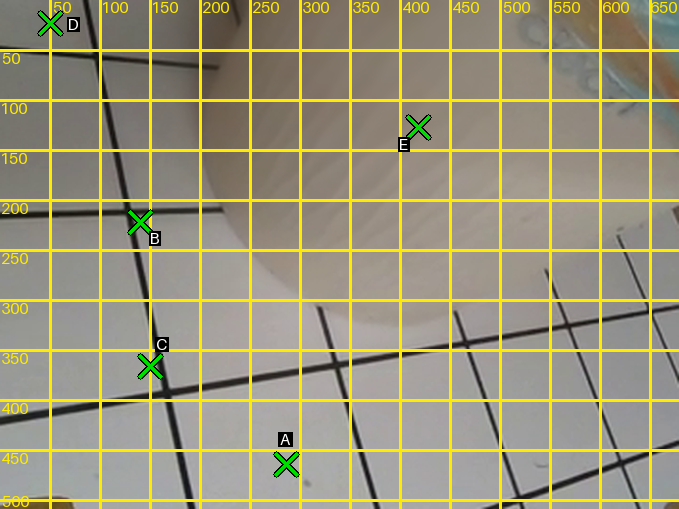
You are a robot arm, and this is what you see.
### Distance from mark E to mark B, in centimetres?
18 centimeters

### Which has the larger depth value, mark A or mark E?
mark A

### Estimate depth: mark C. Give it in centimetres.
37 centimeters

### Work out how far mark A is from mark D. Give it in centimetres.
28 centimeters

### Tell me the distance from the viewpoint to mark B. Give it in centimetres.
40 centimeters

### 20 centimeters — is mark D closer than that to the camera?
no

